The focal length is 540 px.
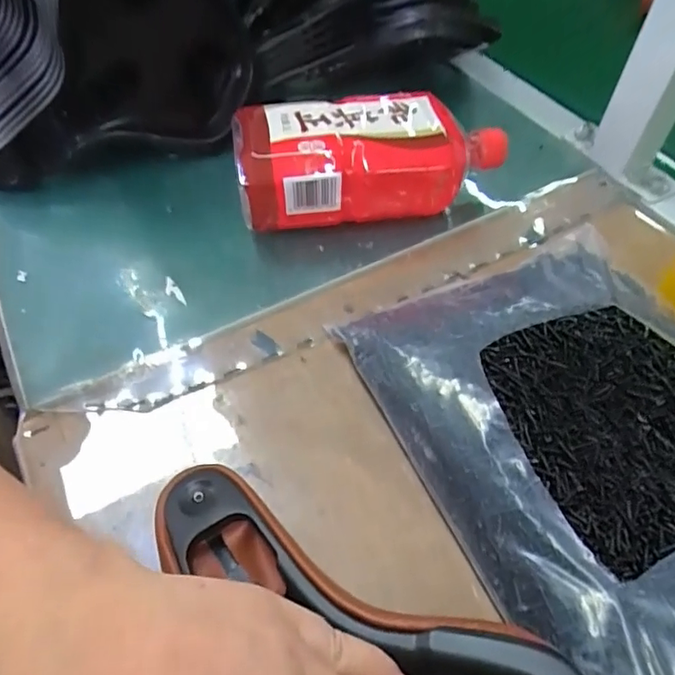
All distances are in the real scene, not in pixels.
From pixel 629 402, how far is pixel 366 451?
151 millimetres

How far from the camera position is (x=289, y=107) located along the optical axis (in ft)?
1.347

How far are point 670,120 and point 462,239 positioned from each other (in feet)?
0.621

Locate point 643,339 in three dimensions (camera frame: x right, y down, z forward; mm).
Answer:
(182, 1, 321)

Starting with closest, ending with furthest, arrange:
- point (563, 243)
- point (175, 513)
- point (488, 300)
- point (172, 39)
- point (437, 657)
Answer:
point (437, 657)
point (175, 513)
point (488, 300)
point (563, 243)
point (172, 39)

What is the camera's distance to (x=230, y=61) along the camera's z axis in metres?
0.573

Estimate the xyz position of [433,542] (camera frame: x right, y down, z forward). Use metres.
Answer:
(0.054, 0.114, 0.302)

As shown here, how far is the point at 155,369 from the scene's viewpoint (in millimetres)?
366

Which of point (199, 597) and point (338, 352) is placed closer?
point (199, 597)

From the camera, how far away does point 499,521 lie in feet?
0.889

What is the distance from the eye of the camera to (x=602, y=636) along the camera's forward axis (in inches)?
9.34

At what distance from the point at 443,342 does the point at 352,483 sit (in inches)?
3.96

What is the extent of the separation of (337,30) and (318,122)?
176mm

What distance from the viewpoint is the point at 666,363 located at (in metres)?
0.308

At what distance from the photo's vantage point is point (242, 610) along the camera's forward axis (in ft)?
0.617

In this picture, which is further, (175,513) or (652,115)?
(652,115)

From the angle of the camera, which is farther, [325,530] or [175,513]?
[325,530]

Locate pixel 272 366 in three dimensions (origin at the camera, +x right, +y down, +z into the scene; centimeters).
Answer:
(-4.4, 2.0, 36.7)

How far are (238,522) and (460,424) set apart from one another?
0.417 feet

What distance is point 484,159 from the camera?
41.9cm

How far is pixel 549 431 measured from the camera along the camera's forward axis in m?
0.294

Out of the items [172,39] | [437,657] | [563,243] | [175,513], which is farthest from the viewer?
[172,39]

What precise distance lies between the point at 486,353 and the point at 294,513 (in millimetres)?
145
